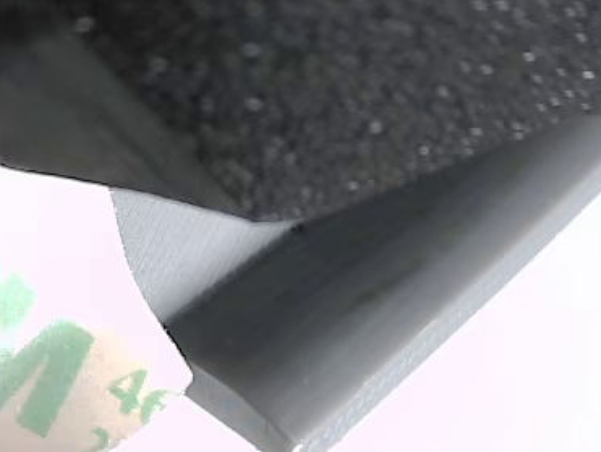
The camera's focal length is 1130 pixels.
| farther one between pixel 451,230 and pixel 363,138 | Pixel 451,230. |
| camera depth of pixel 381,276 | 13.3 cm. |
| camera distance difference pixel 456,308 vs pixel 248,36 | 7.8 cm. |
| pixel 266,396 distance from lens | 12.0 cm. |
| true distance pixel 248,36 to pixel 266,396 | 6.9 cm. |
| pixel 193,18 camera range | 5.4 cm. |
